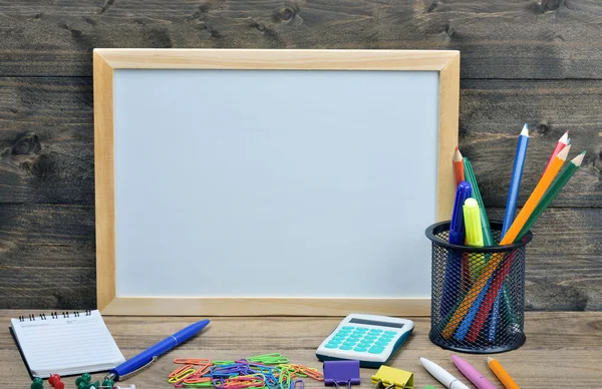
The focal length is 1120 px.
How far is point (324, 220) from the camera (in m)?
0.93
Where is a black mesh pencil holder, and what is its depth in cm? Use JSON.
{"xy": [477, 294], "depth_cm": 85.1}
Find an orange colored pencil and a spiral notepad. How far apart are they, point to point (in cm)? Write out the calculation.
Orange colored pencil: pixel (506, 240), depth ~ 85.7 cm
Spiral notepad: pixel (65, 343), depth ~ 85.1 cm
Difference in the image plane ~ 34.5 cm
Depth difference = 85.7 - 85.1 = 0.6 cm
Distance = sqrt(difference in the image plane**2 + depth difference**2) = sqrt(34.5**2 + 0.6**2) = 34.5 cm
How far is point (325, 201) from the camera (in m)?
0.92
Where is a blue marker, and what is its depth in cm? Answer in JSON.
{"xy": [452, 256], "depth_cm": 85.8}
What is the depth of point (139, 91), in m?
0.92
